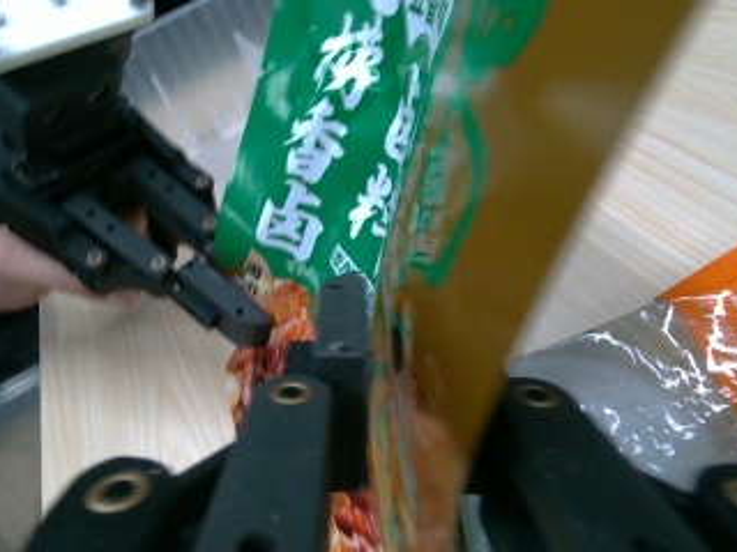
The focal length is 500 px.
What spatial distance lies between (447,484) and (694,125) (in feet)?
0.971

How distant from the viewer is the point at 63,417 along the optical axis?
26.1 centimetres

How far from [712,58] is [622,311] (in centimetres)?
20.8

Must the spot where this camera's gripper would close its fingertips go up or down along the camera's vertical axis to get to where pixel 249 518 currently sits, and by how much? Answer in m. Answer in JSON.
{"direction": "down", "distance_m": 0.018}

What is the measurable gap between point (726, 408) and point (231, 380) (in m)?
0.198

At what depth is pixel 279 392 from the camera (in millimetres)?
72

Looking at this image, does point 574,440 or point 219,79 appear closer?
point 574,440

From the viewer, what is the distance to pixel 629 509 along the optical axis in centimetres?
5.1

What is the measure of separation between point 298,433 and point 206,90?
41.0 centimetres

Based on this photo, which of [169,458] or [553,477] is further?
[169,458]

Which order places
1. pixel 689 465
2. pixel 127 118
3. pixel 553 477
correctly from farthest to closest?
pixel 127 118 > pixel 689 465 > pixel 553 477

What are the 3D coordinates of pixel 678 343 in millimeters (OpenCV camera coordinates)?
(96, 21, 163)

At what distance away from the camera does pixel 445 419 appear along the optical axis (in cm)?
7.3

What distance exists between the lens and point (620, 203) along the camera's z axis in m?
0.264

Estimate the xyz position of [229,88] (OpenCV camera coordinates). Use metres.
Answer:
(-0.119, -0.160, 0.418)

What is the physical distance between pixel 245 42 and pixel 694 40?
0.323 metres

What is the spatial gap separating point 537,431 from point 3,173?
0.209 metres

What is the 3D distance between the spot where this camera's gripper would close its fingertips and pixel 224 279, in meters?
0.097

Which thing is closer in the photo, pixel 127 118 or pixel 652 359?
pixel 652 359

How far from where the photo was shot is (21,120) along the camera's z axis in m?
0.169

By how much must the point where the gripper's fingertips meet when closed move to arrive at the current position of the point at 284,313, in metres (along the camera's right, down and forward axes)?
(-0.033, 0.008, 0.076)

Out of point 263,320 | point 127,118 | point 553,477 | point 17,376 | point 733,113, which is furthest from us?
point 17,376

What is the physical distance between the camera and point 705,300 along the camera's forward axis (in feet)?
0.550

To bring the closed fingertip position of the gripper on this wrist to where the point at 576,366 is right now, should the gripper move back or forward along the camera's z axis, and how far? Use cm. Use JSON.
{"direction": "forward", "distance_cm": 5.1}

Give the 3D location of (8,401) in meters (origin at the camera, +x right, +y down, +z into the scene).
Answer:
(-0.864, 0.302, 1.136)

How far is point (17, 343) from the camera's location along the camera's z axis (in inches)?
44.27

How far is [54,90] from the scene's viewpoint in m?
0.173
